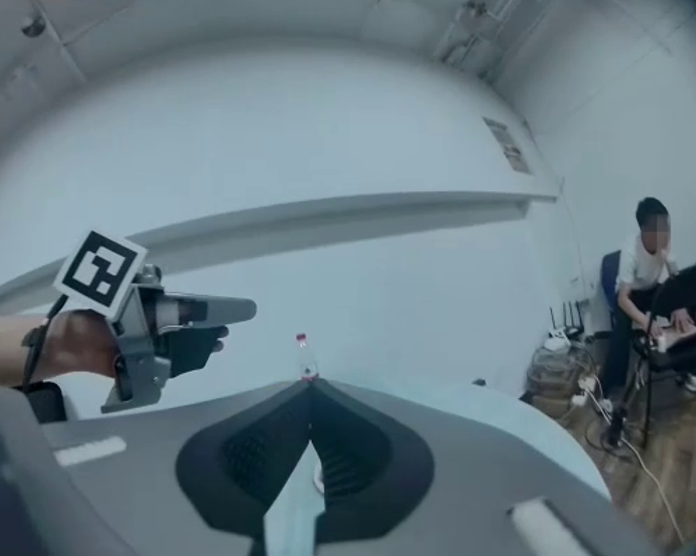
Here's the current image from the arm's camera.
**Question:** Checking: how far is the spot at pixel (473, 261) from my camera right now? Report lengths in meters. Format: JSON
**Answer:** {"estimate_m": 1.272}

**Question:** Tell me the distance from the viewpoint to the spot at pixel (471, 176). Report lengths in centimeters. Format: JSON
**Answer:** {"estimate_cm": 121.1}

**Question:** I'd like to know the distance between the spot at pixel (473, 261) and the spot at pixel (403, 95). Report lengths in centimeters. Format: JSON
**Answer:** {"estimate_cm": 121.3}

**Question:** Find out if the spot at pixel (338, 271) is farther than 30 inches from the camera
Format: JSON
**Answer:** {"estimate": true}

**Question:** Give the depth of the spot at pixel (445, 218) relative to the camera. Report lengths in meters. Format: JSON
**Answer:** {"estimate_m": 1.275}

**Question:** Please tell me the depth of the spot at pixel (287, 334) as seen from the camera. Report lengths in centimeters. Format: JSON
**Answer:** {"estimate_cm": 86.1}

